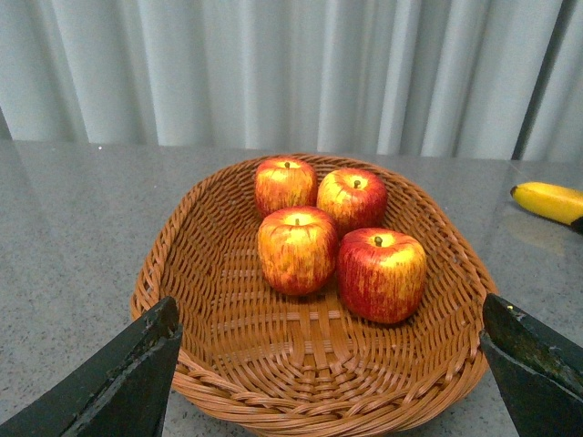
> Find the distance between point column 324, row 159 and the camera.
0.430 m.
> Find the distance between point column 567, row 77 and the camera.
0.567 m.
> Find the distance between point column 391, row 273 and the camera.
0.249 m.
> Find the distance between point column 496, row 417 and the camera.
0.221 m.
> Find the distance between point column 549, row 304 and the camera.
0.317 m.
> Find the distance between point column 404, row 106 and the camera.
0.619 m.
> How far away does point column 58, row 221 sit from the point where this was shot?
0.431 m.
